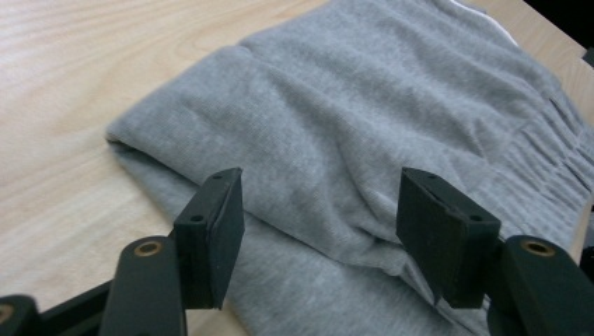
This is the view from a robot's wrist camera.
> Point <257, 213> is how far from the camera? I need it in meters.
about 0.124 m
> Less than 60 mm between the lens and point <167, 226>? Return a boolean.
false
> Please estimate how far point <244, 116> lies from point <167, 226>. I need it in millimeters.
about 57 mm
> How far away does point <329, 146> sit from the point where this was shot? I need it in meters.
about 0.155 m
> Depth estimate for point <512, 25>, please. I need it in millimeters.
about 353 mm
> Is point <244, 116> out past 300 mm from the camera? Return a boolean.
false
